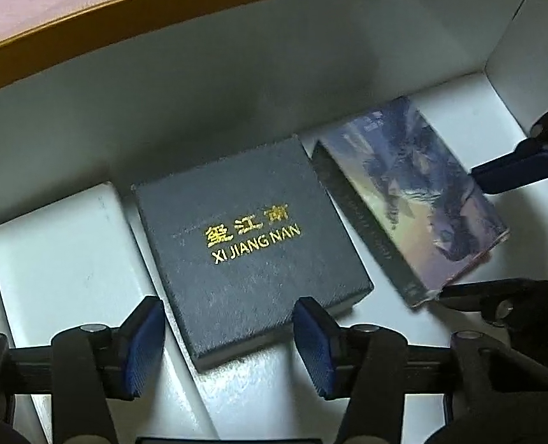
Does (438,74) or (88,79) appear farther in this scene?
(438,74)

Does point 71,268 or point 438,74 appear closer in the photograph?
point 71,268

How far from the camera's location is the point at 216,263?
177 millimetres

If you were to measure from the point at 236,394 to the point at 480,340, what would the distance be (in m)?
0.12

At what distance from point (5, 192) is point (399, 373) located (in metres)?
0.15

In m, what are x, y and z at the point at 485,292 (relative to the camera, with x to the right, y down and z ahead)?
(0.084, 0.028, 0.174)

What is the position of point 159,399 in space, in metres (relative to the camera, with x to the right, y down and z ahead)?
(-0.040, 0.064, 0.160)

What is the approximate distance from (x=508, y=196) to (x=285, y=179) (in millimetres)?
134

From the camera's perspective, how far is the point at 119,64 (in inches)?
5.49

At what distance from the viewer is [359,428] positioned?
68 mm

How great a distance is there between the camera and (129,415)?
0.16 m

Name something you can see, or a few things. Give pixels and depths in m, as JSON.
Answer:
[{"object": "white block", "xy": [63, 242], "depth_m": 0.176}]

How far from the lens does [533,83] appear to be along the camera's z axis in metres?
0.24

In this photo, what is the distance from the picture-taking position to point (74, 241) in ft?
0.58

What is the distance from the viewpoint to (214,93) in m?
0.18

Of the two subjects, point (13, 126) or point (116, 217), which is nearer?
point (13, 126)

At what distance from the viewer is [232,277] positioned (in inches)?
6.91

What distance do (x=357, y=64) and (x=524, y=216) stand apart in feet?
0.41
